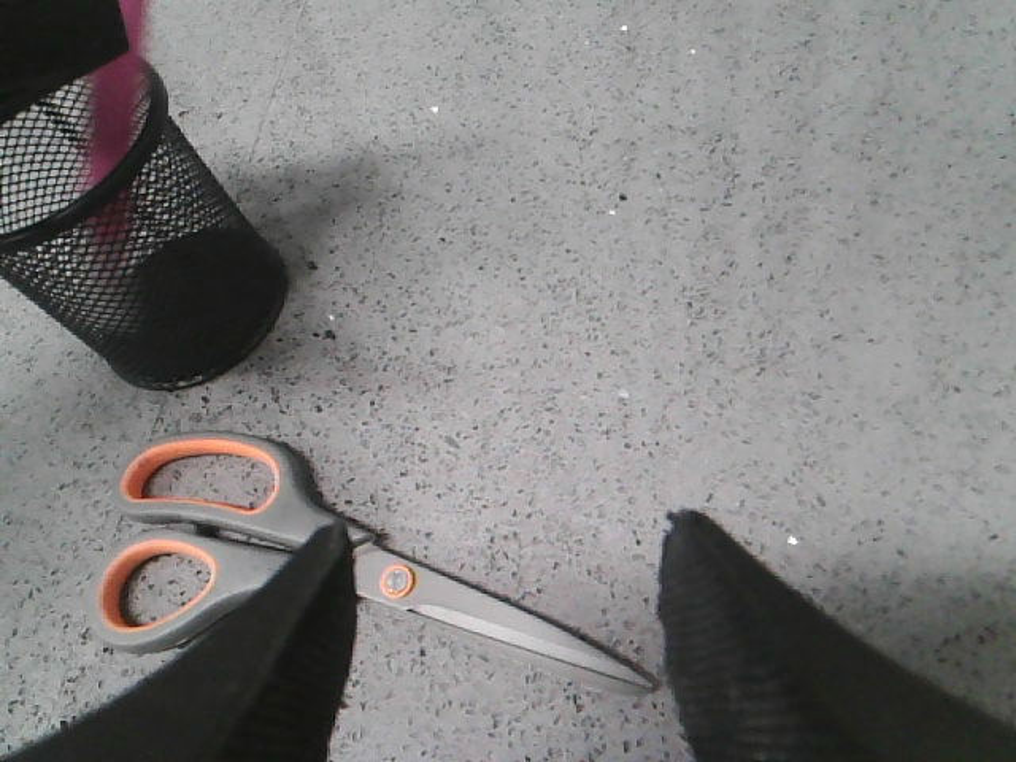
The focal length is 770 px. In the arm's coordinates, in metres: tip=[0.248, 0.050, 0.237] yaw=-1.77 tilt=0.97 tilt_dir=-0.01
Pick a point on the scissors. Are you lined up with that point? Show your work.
Scissors: at (392, 580)
Going straight down, the gripper lands at: (638, 715)
Offset right in the image ~ -0.069 m
Offset up in the image ~ 0.041 m
Image right, in the arm's axes = (cos(yaw), sin(yaw)) = (cos(-1.77), sin(-1.77)) = (-0.198, -0.980)
Image up, in the arm's axes = (-sin(yaw), cos(yaw)) = (0.980, -0.198)
Move = offset right * image right + offset up * image up = -0.069 * (-0.198, -0.980) + 0.041 * (0.980, -0.198) = (0.054, 0.060) m
Goal = tip + move = (0.248, 0.050) + (0.054, 0.060) = (0.302, 0.110) m
Length of the move = sqrt(0.054**2 + 0.060**2) = 0.081 m
Lined up (within 0.02 m)? 0.081 >= 0.02, so no
